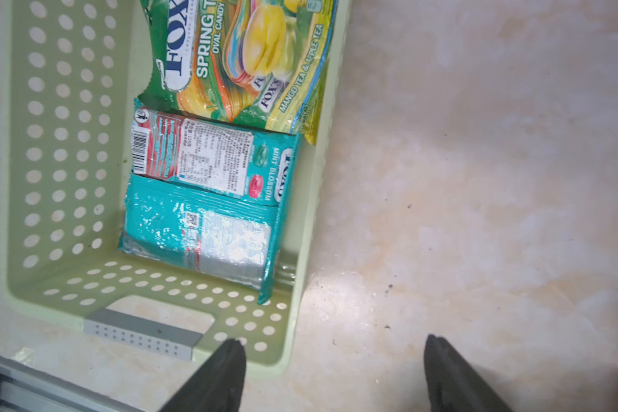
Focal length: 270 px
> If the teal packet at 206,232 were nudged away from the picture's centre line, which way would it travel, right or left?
left
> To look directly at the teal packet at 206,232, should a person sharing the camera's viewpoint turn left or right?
left
